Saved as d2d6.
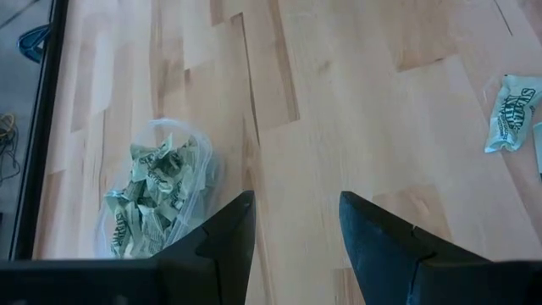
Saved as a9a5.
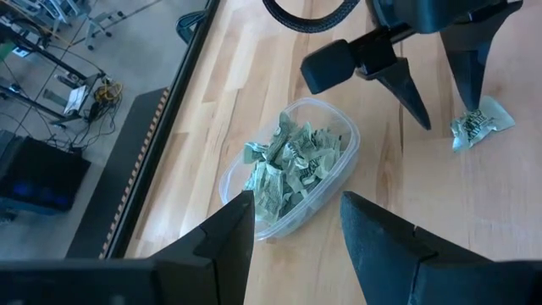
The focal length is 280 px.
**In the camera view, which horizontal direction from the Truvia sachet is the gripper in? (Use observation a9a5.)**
left

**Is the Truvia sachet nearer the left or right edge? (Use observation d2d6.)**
right

